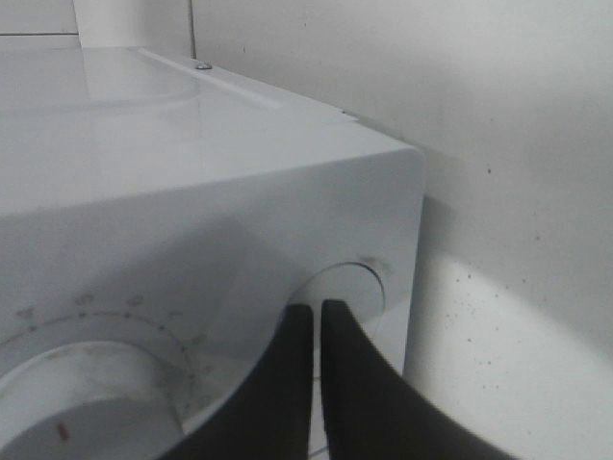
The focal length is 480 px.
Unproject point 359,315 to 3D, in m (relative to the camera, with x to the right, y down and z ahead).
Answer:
(0.014, 0.023, 0.131)

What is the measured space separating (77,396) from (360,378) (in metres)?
0.049

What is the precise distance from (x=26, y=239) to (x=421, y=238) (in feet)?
0.374

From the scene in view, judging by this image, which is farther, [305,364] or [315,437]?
[305,364]

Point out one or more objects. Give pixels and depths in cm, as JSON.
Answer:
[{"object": "round button", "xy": [351, 284], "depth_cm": 12.6}]

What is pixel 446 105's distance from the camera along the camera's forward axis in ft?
0.463

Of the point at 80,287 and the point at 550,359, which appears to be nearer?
the point at 80,287

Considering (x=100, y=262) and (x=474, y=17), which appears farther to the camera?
(x=474, y=17)

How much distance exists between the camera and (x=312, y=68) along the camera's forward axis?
0.203m

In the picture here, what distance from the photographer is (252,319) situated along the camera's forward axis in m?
0.114

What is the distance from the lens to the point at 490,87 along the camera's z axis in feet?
0.418

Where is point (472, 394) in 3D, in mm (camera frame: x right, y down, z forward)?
(50, 50, 149)

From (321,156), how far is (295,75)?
110 mm

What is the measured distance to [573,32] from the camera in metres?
0.107

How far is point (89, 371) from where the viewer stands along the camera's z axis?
0.292 ft

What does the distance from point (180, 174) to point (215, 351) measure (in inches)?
1.62

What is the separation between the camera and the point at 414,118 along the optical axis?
154 millimetres

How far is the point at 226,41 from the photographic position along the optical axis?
28.1 centimetres
